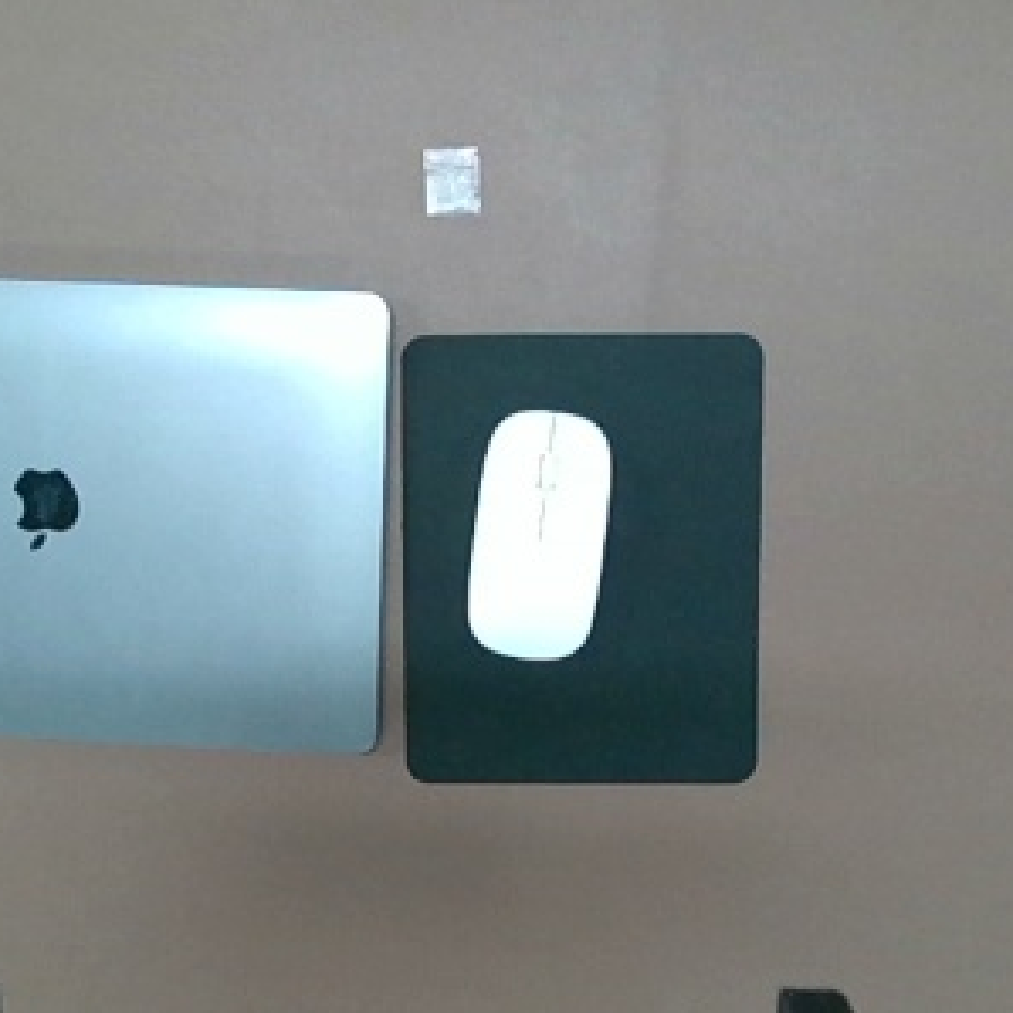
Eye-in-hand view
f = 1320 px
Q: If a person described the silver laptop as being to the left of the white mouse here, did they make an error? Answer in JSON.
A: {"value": "no"}
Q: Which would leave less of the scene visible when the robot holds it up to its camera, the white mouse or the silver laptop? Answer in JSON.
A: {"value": "the silver laptop"}
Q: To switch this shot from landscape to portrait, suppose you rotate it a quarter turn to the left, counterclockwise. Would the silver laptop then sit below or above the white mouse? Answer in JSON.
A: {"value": "below"}
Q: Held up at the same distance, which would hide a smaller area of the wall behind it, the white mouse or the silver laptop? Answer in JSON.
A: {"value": "the white mouse"}
